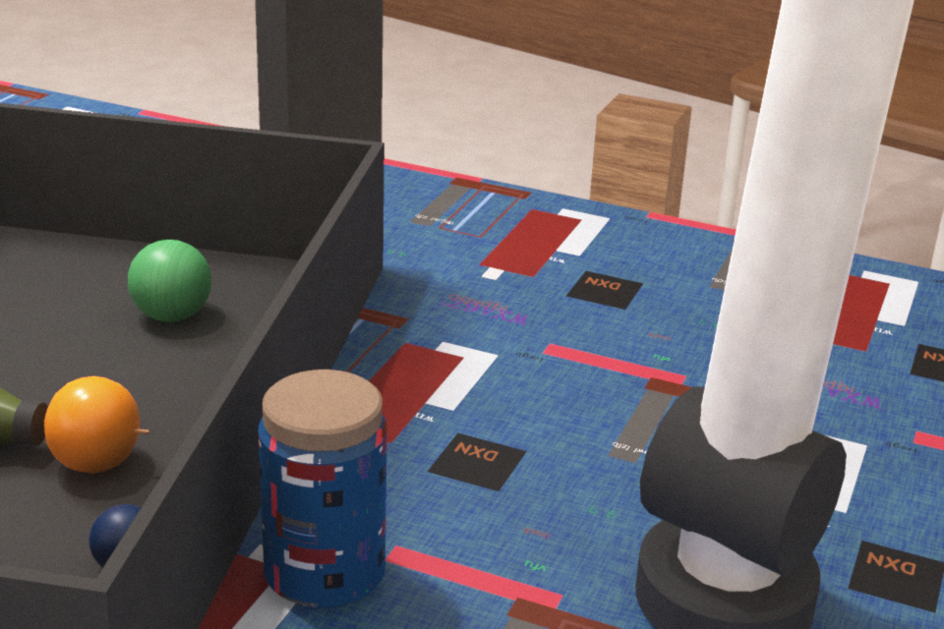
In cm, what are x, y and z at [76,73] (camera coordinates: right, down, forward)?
(-100.7, -61.4, 361.4)

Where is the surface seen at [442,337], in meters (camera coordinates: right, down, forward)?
(-0.024, 0.019, 1.161)

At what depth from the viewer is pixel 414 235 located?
4.356 ft

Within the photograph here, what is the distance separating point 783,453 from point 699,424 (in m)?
0.052

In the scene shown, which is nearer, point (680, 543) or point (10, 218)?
point (680, 543)

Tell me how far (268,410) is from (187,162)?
0.482 metres

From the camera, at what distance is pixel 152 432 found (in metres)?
1.018

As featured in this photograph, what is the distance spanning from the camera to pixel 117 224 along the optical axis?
1.282 m

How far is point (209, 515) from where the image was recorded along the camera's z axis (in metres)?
0.840

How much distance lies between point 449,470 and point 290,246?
346mm

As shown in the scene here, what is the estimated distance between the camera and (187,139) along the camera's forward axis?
48.38 inches

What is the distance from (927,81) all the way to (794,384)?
1.785 meters

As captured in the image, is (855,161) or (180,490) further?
(180,490)

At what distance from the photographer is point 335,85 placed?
2.209 m

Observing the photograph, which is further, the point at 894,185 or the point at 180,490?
the point at 894,185

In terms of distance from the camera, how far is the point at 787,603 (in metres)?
0.831

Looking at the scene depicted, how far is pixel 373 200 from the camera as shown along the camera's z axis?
1.190 m

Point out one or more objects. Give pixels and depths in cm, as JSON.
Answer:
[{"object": "jar", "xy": [323, 487], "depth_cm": 81.4}]
